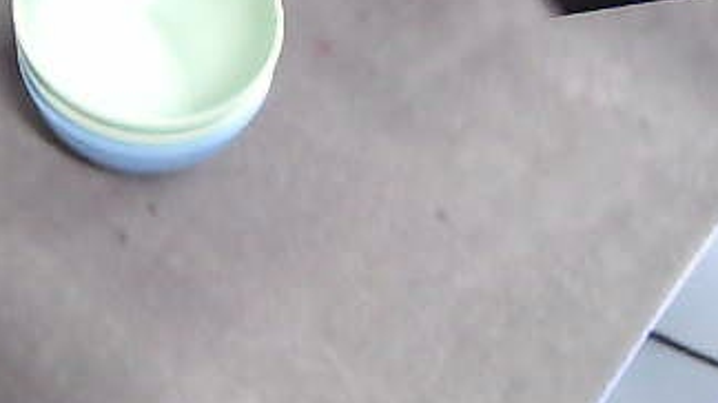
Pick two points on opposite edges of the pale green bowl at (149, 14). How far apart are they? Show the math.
True size ≈ 14.3 cm
Opposite edges: (14, 16), (282, 16)
Apparent size = 282 - 14 = 268 px
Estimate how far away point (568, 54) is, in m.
0.655
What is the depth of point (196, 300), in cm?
53.8
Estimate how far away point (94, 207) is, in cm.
55.6
